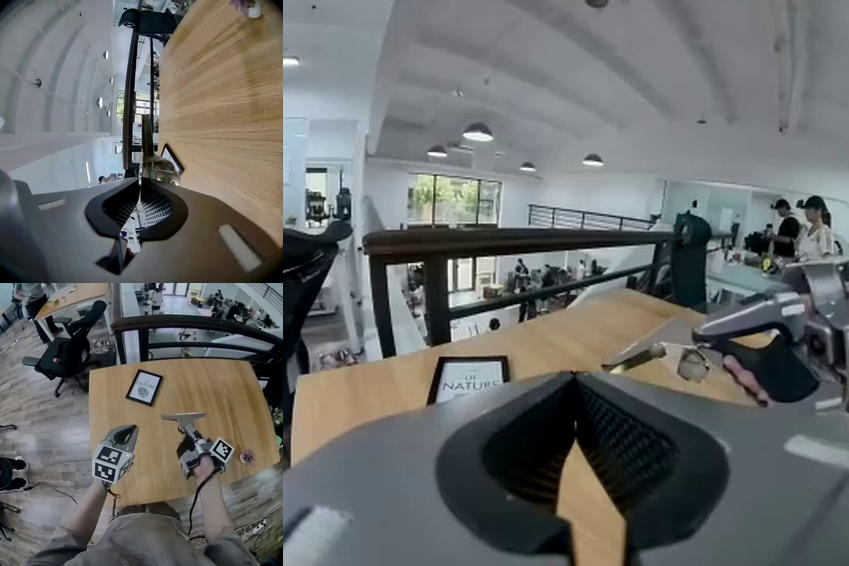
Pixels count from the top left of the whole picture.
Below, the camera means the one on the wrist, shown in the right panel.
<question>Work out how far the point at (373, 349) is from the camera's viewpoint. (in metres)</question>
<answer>1.424 metres.</answer>
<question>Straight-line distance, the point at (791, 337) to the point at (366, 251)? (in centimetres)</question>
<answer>72.4 centimetres.</answer>
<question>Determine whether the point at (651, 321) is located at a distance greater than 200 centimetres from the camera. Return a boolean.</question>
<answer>False</answer>
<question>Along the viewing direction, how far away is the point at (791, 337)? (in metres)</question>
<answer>0.161 metres.</answer>
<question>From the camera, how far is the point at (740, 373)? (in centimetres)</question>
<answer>18.0 centimetres.</answer>
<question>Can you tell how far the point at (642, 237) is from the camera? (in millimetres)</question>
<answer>1307 millimetres.</answer>
